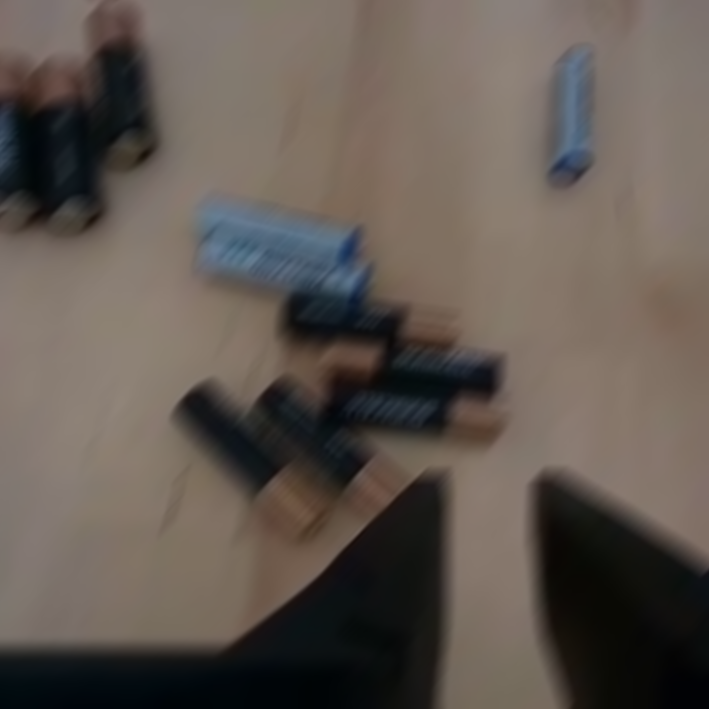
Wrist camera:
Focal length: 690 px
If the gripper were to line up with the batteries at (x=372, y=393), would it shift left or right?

Left.

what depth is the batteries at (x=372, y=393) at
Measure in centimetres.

16.3 cm.

